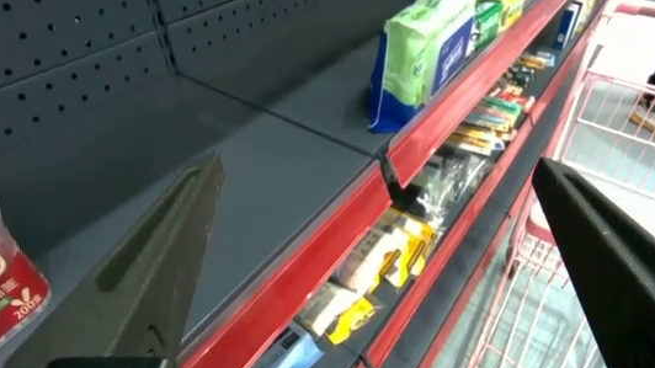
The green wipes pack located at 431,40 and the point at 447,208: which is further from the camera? The point at 447,208 is the more distant one.
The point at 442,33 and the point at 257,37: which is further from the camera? The point at 257,37 is the more distant one.
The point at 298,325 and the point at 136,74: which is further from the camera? The point at 298,325 is the more distant one.
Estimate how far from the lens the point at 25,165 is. About 16.2 inches.
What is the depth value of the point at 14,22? Estimated at 15.4 inches.
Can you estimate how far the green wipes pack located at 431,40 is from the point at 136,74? 13.7 inches or so.
